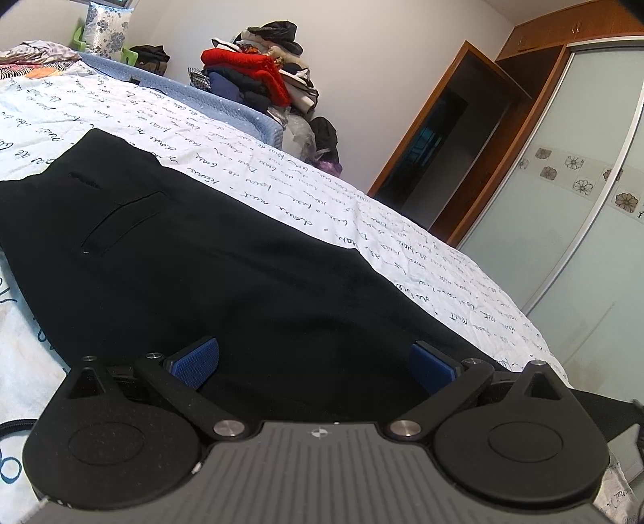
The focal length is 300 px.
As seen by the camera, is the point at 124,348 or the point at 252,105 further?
the point at 252,105

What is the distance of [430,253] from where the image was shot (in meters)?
0.601

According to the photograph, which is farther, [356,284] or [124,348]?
[356,284]

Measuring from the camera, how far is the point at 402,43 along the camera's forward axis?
79.54 inches

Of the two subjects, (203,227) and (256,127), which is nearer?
(203,227)

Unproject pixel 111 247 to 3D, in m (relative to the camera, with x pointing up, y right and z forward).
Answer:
(0.014, -0.128, 0.153)

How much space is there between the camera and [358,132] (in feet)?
8.034

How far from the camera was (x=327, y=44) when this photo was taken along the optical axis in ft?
6.663

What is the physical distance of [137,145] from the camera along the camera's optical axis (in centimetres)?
30.1

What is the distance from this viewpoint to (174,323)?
0.466 ft

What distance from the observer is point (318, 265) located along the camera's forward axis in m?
0.262

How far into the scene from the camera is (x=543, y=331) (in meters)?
0.818

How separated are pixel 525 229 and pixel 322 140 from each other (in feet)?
5.611

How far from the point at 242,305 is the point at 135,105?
22.06 inches

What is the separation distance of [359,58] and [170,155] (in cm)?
250.5

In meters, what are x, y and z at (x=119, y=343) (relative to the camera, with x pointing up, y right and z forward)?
(-0.034, -0.093, 0.115)

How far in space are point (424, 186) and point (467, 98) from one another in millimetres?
1237

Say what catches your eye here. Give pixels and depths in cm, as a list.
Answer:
- red garment (258, 73): 165.3 cm
